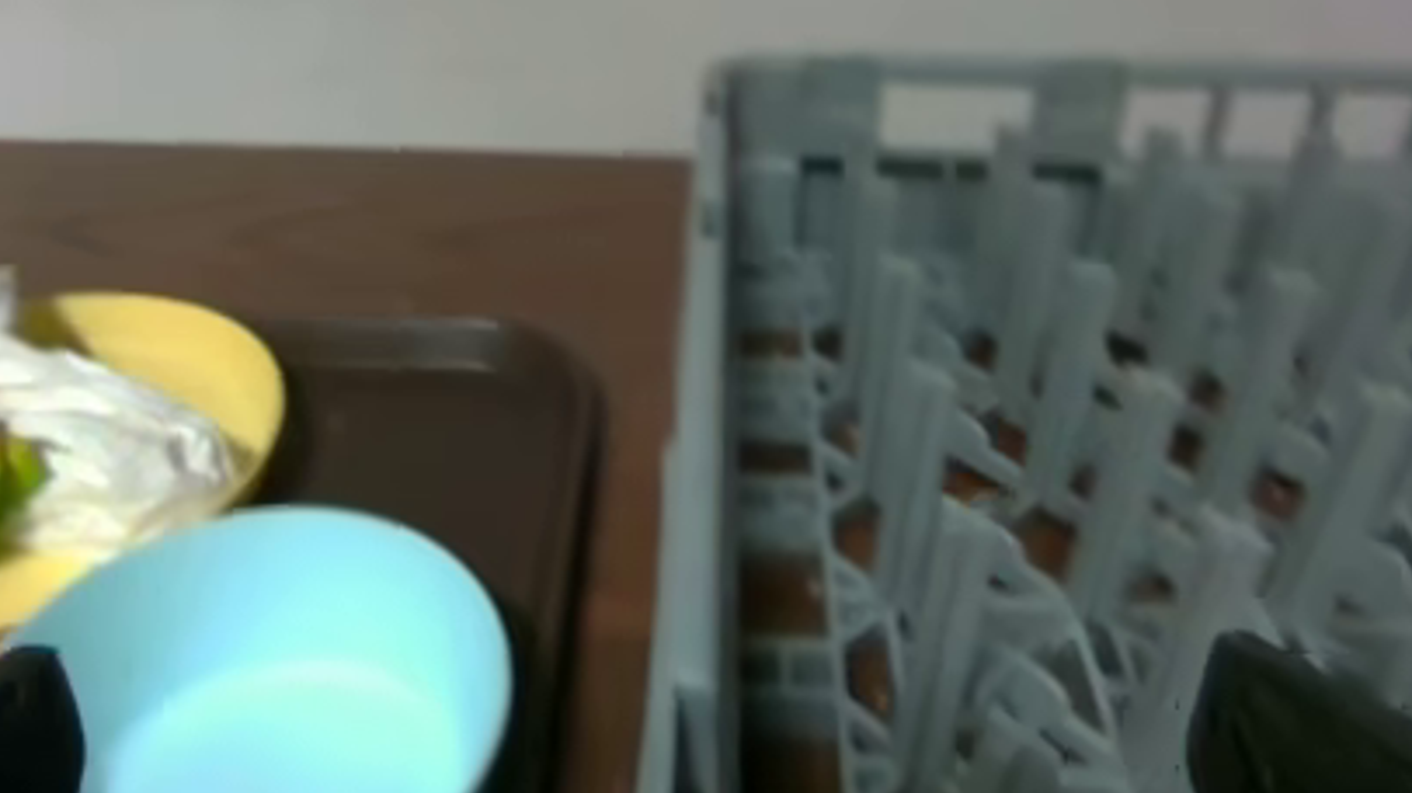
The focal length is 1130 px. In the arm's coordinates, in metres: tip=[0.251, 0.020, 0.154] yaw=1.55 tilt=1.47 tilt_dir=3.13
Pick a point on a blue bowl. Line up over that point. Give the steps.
Blue bowl: at (276, 732)
Where the gripper would land: below the image
Gap right in the image ≈ -0.091 m
Gap up in the image ≈ 0.128 m
Image right, in the arm's axes = (cos(yaw), sin(yaw)) = (cos(1.55), sin(1.55)) = (0.021, 1.000)
Image up, in the arm's axes = (-sin(yaw), cos(yaw)) = (-1.000, 0.021)
Move = gap right × image right + gap up × image up = -0.091 × (0.021, 1.000) + 0.128 × (-1.000, 0.021) = (-0.130, -0.088) m
New position = tip + move = (0.251, 0.020) + (-0.130, -0.088) = (0.121, -0.068) m
Length of the move = √((-0.130)² + (-0.088)²) = 0.157 m
Lined up already (within 0.02 m)? 0.157 ≥ 0.02, so no
